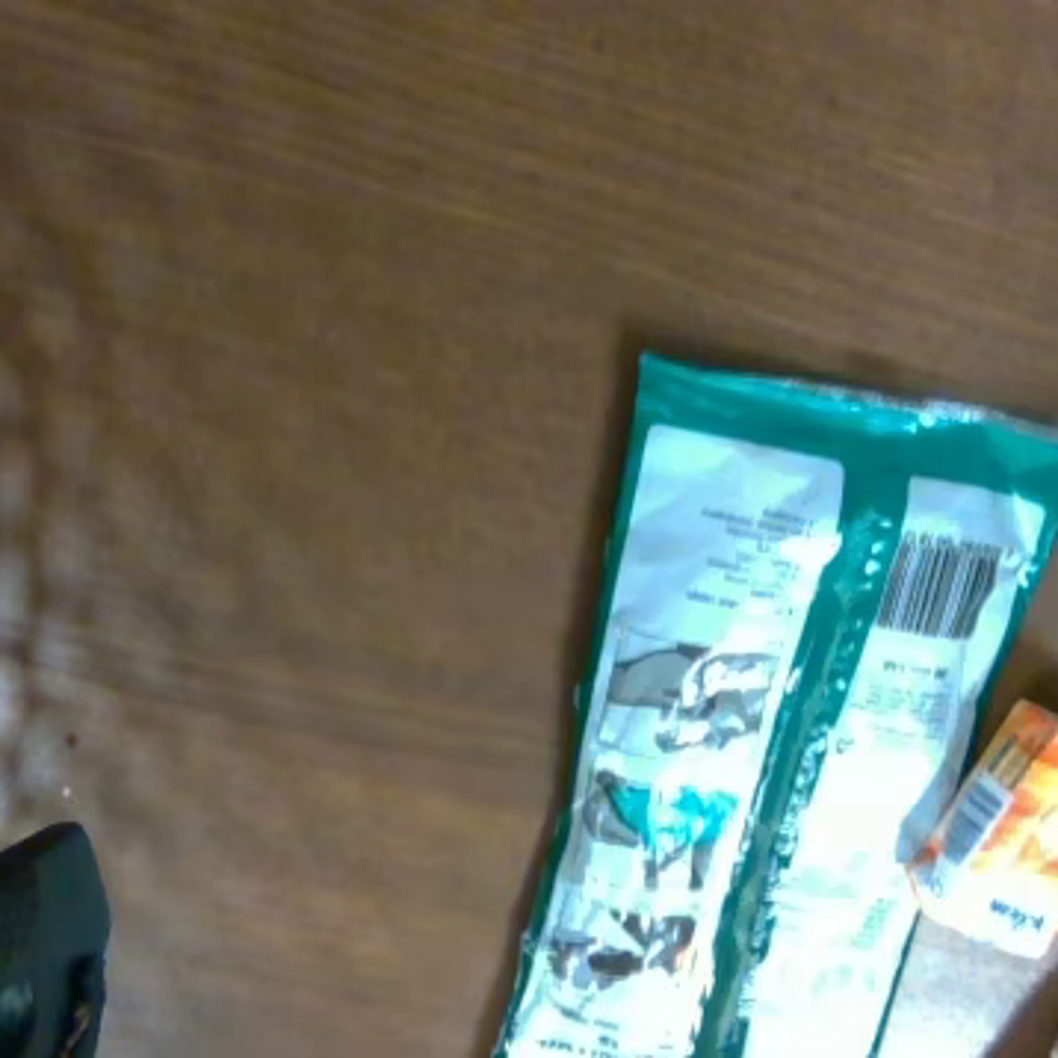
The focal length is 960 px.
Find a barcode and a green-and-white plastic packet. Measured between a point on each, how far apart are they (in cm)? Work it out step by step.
Barcode: pixel (941, 577), depth ≈ 29.0 cm
Green-and-white plastic packet: pixel (837, 515), depth ≈ 28.1 cm
Gap in the image plane ≈ 3.8 cm
Depth gap = 29.0 - 28.1 = 0.9 cm
Total distance = √(gap in the image plane² + depth gap²) = √(3.8² + 0.9²) = 3.9 cm
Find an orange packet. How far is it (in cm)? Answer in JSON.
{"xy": [1041, 817], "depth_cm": 29.7}
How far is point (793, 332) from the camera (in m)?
0.286
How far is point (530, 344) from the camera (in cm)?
28.3
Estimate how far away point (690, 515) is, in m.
0.279
